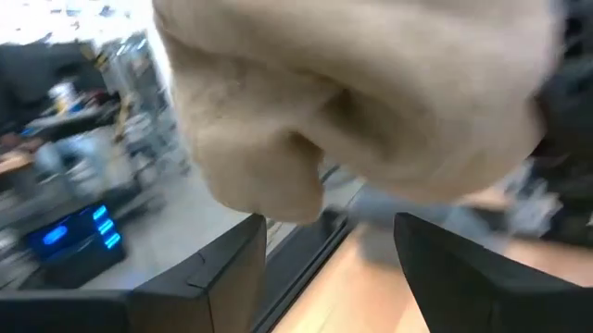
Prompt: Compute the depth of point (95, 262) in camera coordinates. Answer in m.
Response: Approx. 2.11 m.

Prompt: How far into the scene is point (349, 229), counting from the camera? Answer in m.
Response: Approx. 0.64 m.

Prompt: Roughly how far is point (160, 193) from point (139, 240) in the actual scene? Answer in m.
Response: Approx. 0.86 m.

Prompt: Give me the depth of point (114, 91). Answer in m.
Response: Approx. 2.71 m.

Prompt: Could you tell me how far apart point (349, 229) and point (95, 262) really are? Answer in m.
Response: Approx. 2.21 m.

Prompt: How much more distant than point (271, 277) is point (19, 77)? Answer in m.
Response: Approx. 1.64 m.

